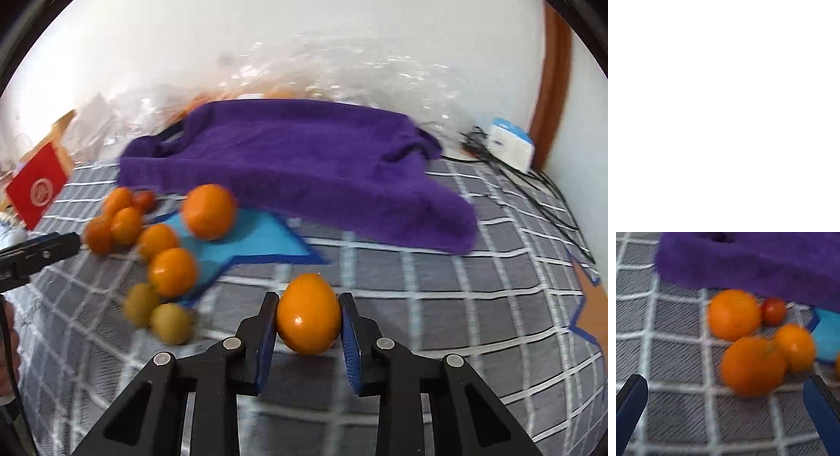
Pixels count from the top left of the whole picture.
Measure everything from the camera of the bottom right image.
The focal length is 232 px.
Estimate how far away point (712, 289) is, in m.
0.20
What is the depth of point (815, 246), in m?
0.29
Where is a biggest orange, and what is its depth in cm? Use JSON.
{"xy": [753, 367], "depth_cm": 13.2}
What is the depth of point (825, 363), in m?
0.17
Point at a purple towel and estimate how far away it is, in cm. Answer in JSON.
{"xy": [786, 250], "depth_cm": 26.4}
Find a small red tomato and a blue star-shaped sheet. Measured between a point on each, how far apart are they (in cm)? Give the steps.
Small red tomato: at (774, 311), depth: about 18.0 cm
Blue star-shaped sheet: at (831, 335), depth: about 19.5 cm
Offset across the image: about 6.2 cm
Depth offset = 19.5 - 18.0 = 1.5 cm
Straight-line distance = sqrt(offset across the image^2 + depth offset^2) = sqrt(6.2^2 + 1.5^2) = 6.4 cm
